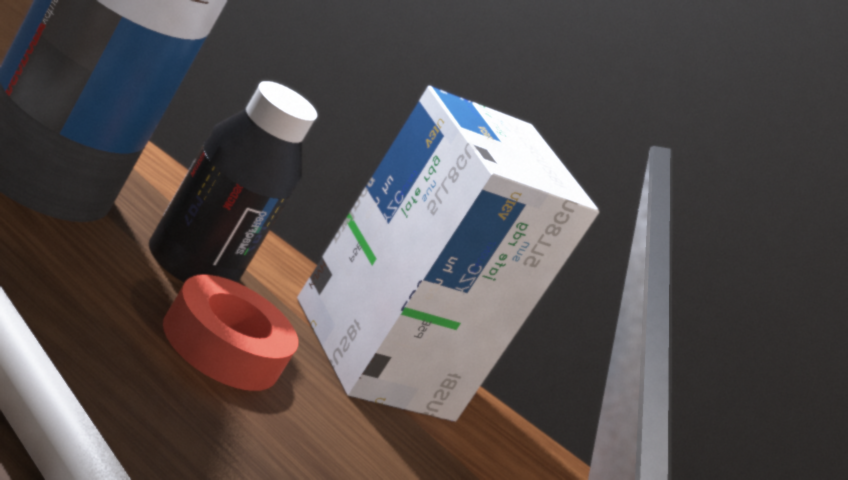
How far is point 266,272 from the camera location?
86.3 cm

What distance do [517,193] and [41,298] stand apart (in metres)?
0.212

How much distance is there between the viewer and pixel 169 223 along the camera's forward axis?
0.806 m

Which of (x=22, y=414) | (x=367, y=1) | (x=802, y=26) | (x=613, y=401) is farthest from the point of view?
(x=367, y=1)

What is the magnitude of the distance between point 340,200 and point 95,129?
1.305 ft

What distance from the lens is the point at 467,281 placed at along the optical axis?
0.785 metres

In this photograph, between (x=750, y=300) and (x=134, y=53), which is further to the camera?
(x=750, y=300)

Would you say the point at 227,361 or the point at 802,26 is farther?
the point at 802,26

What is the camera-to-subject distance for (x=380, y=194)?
820 millimetres

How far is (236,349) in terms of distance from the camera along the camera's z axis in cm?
74.1

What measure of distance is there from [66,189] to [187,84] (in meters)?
0.401

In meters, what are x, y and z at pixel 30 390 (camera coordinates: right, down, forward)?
(-0.143, 0.055, 0.625)

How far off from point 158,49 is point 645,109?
408 mm

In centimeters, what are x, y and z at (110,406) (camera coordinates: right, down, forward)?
(-12.5, 6.7, 68.6)

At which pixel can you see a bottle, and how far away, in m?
(235,188), 0.787 m

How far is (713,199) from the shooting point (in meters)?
1.076

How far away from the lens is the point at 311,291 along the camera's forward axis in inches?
33.34

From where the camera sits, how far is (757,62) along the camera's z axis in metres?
1.049
